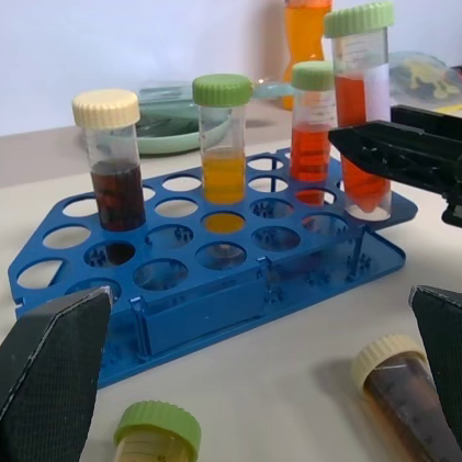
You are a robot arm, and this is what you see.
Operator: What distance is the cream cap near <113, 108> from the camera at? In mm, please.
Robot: Depth: 215 mm.
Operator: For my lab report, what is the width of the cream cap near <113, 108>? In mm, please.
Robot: About 32 mm across.
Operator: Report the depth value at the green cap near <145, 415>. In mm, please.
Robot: 165 mm, roughly.
